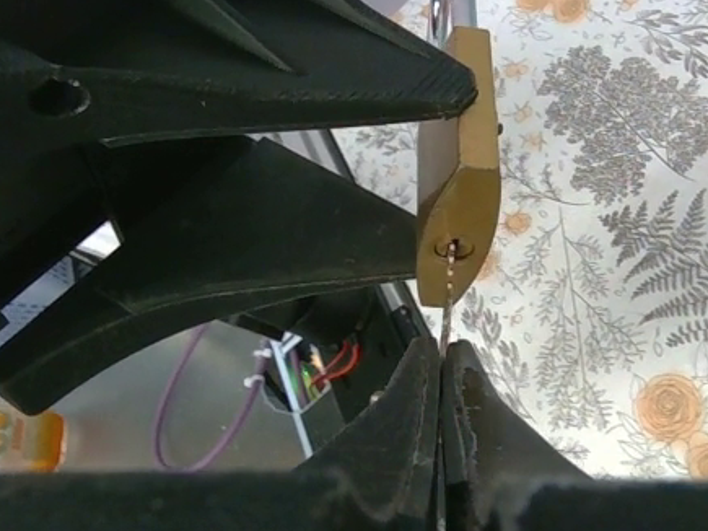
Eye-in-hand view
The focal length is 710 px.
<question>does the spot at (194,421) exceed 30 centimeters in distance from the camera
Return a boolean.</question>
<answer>true</answer>
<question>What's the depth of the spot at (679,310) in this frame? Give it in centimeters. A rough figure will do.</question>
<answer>41</answer>
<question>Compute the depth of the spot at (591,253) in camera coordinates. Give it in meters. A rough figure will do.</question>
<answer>0.46</answer>
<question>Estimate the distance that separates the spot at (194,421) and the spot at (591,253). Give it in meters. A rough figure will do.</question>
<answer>0.39</answer>
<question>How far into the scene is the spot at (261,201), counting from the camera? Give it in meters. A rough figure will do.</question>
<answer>0.21</answer>
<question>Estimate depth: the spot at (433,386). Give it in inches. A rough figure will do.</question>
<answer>4</answer>
